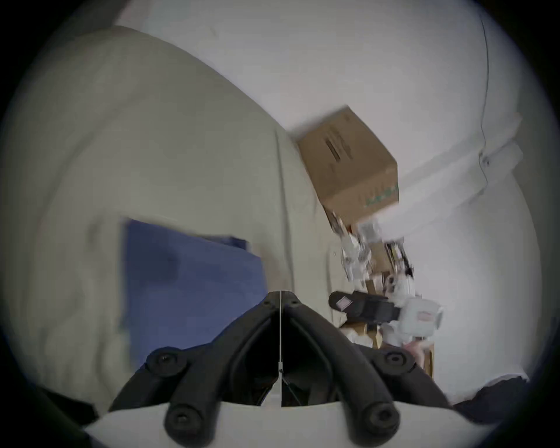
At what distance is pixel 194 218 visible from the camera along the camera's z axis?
0.238 m

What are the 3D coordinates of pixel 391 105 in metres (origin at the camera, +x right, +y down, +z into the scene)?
(0.876, -0.936, 0.882)

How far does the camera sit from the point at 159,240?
0.557ft

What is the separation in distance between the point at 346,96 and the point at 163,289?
4.442ft

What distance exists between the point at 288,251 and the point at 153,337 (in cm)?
34.1

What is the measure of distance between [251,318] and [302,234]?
461 mm

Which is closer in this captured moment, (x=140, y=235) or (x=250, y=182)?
(x=140, y=235)

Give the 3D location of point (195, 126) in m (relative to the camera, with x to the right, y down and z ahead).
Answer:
(-0.202, -0.234, 0.318)

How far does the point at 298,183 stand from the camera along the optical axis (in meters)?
0.722

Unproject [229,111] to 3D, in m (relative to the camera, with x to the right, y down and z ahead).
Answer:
(-0.183, -0.413, 0.496)

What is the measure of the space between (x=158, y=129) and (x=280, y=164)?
0.488 metres

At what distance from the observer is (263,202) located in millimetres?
422

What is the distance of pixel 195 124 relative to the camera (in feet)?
1.055

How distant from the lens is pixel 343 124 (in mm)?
867

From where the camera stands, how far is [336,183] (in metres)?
0.840

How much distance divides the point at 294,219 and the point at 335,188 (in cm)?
43.9

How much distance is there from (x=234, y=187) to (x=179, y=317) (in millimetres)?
278

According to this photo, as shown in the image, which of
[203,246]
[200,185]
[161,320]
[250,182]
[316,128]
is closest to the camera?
[161,320]

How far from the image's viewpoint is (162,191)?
207mm

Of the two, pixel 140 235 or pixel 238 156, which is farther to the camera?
pixel 238 156

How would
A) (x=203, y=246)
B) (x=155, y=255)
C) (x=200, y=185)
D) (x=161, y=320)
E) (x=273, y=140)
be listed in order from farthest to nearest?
1. (x=273, y=140)
2. (x=200, y=185)
3. (x=203, y=246)
4. (x=155, y=255)
5. (x=161, y=320)

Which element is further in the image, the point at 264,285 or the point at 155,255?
the point at 264,285

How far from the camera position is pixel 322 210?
2.843ft
